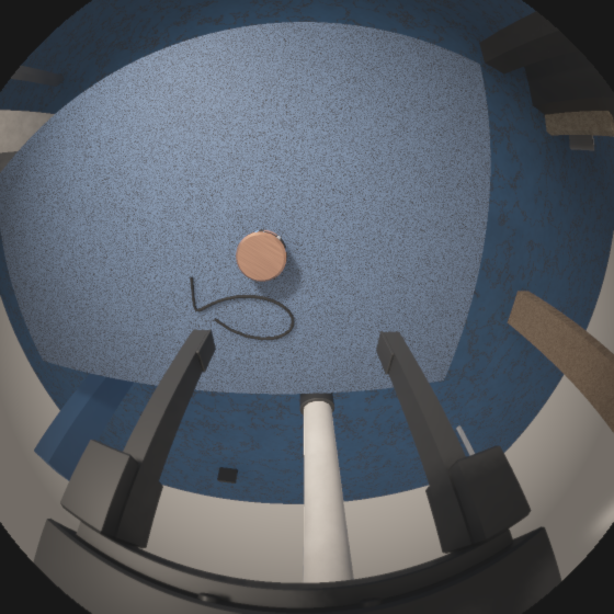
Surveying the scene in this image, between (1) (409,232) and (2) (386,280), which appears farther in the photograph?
(2) (386,280)

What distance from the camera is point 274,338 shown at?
1.541 feet

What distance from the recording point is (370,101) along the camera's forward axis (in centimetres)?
27.8

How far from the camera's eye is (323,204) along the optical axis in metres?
0.364

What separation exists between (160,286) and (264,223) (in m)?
0.257

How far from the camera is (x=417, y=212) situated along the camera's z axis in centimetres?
36.8

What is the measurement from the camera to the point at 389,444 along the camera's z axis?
2.192 meters

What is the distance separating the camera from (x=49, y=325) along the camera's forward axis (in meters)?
0.454

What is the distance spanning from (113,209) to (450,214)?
2.231 feet

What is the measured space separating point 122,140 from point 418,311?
2.363 ft

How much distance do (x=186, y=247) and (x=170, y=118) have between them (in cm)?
25.7

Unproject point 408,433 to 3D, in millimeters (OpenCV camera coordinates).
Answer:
(1104, 1379, 2114)

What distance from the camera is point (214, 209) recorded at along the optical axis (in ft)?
1.181

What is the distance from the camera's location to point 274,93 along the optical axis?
10.67 inches

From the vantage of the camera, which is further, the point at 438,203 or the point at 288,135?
the point at 438,203

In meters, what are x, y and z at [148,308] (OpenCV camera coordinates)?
(-0.355, 0.004, 0.439)
